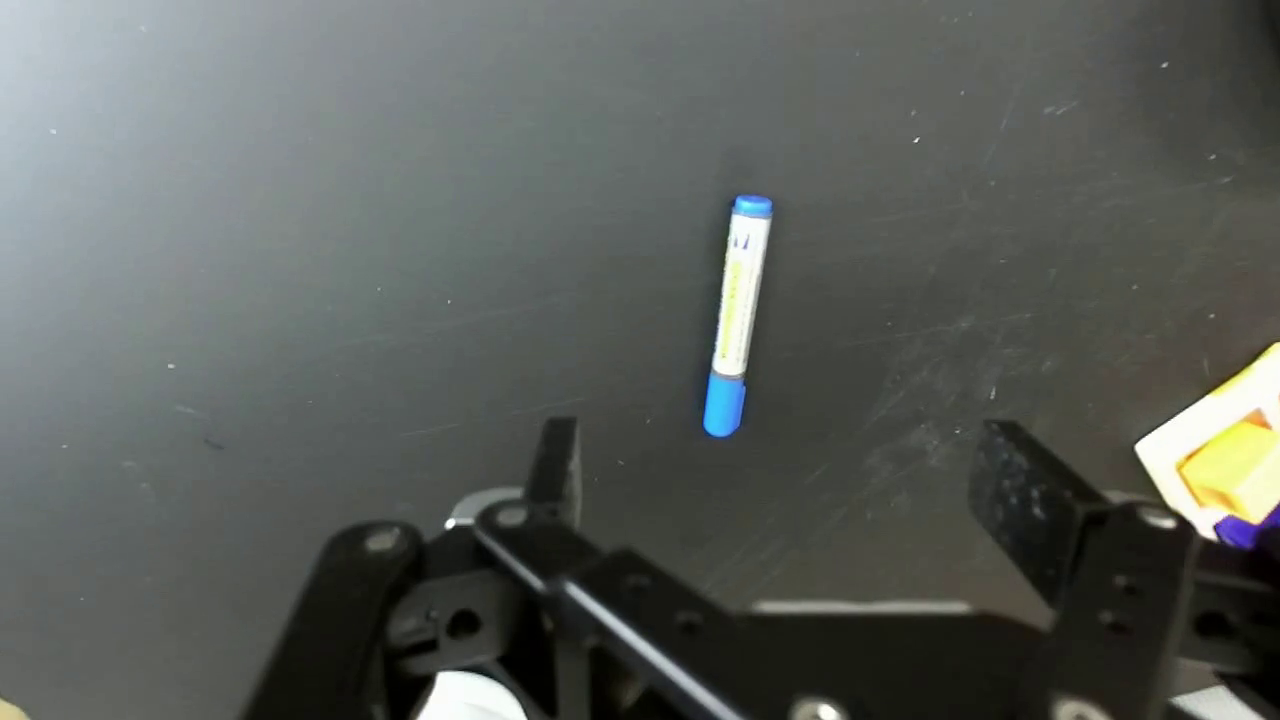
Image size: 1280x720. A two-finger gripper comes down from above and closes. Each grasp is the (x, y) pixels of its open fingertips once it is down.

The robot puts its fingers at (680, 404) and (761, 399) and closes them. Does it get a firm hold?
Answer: No

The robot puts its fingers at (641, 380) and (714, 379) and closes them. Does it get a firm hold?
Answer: No

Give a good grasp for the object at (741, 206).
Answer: [[696, 314], [772, 313]]

